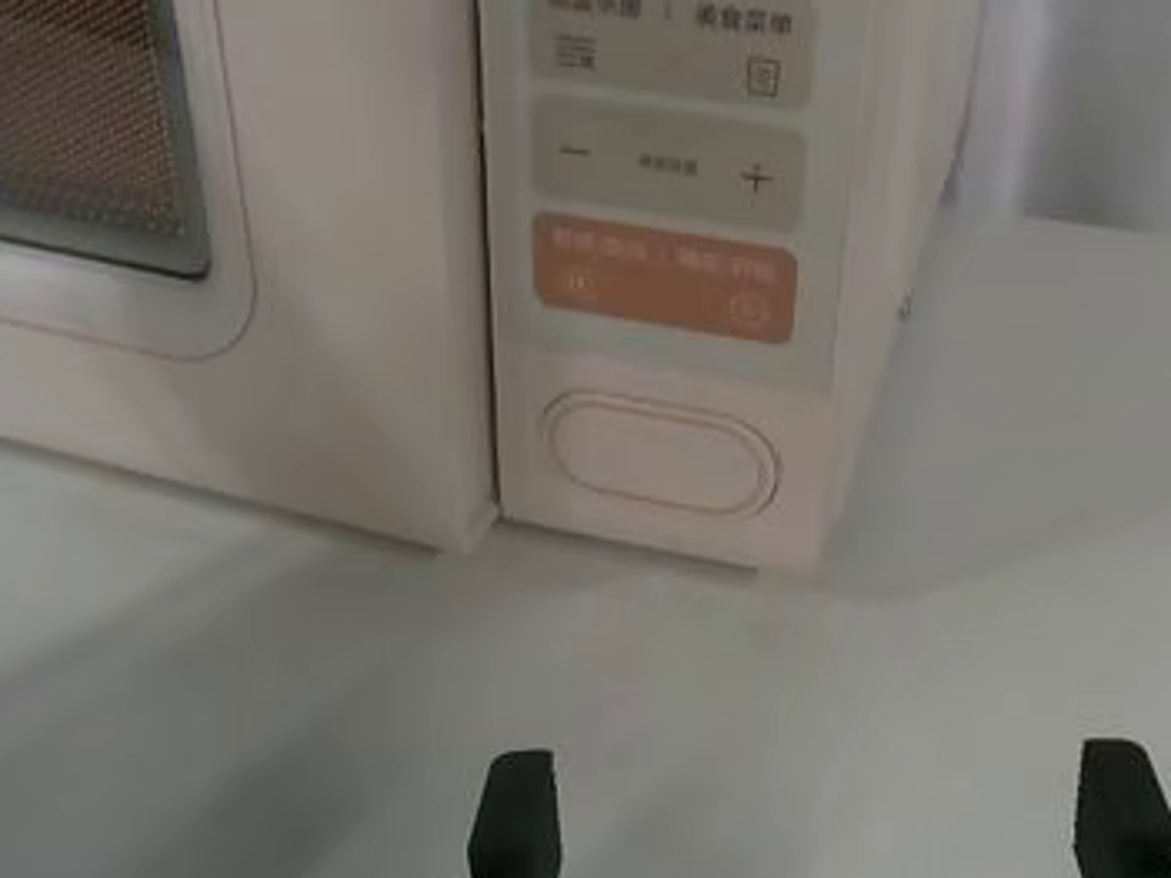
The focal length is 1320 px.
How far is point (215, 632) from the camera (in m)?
0.31
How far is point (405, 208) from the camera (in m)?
0.29
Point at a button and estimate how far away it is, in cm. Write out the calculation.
Location: (662, 455)
Endpoints: (549, 437), (776, 475)
Size in the image = √((776 − 549)² + (475 − 437)²) = 230 px
Physical size ≈ 5.5 cm
Depth = focal length × physical size / size in the image = 1320 × 5.5 / 230 = 31.6 cm
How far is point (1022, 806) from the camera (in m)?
0.28
